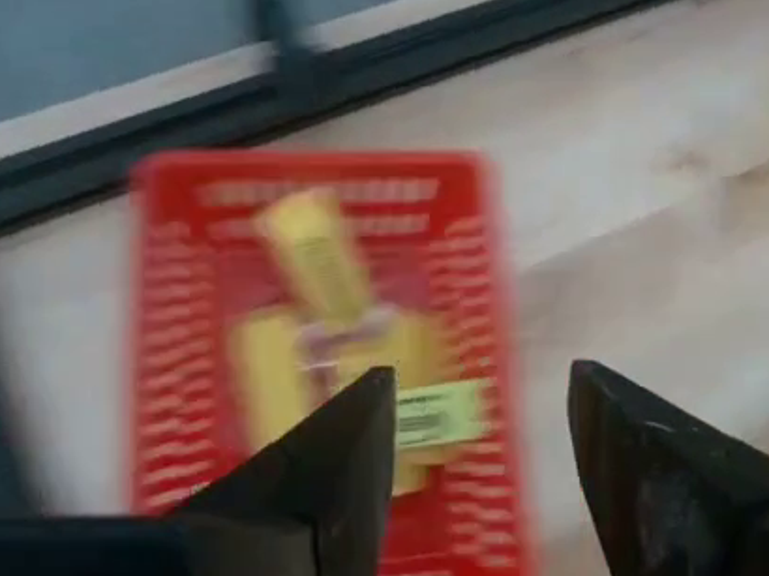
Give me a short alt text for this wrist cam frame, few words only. Gripper over basket of yellow packages
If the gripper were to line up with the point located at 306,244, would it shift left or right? left
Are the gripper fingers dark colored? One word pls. Yes
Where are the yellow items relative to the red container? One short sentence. The yellow items are inside the red container.
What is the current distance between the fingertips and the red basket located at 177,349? 13.0 cm
